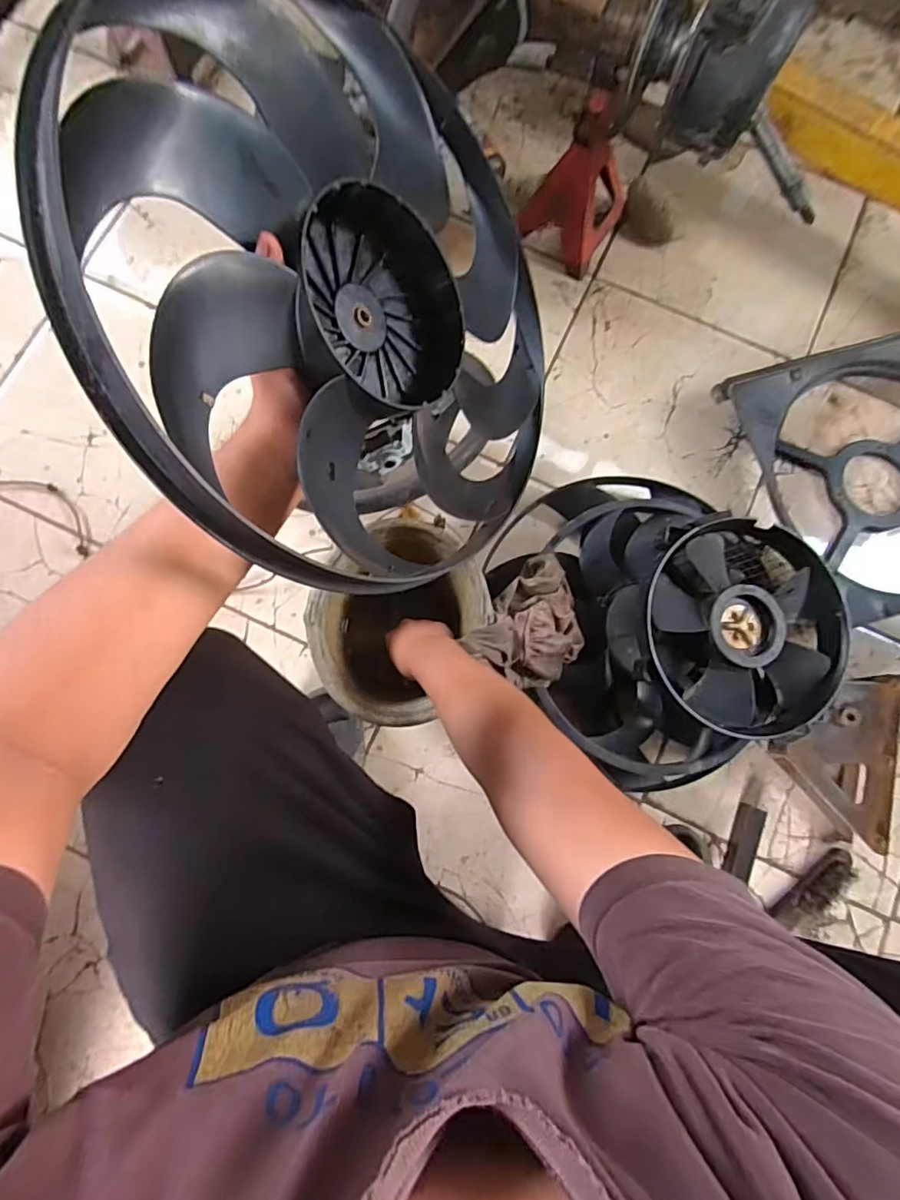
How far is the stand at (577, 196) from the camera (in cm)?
89.2
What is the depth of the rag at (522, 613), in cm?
74.6
